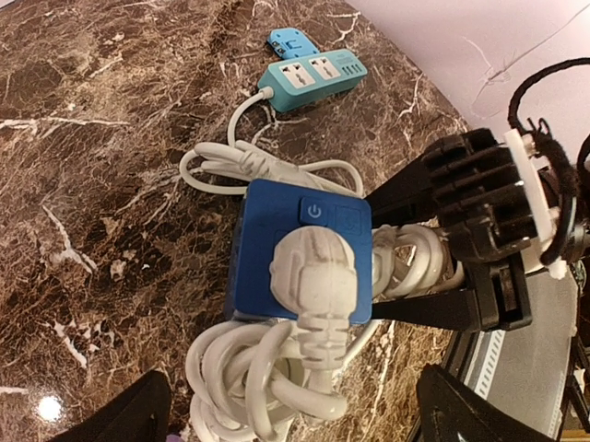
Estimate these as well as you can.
distance from fingertips to the teal power strip seen at [304, 80]: 31.1 cm
